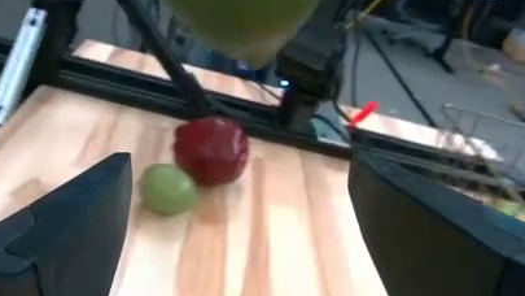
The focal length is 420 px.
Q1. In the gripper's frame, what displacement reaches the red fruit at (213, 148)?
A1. Left by 0.9 centimeters; down by 14.9 centimeters; forward by 31.0 centimeters.

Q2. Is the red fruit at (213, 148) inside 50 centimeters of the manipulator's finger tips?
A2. Yes.

